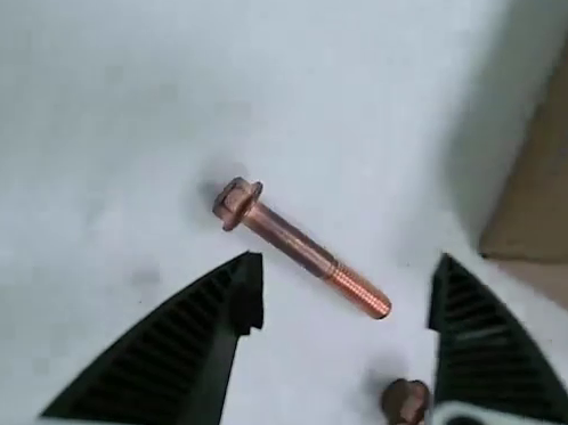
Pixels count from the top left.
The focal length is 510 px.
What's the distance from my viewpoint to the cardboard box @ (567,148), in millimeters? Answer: ~176 millimeters
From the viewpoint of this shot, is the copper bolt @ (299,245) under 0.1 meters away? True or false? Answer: false
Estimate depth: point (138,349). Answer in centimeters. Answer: ~9.7 centimeters
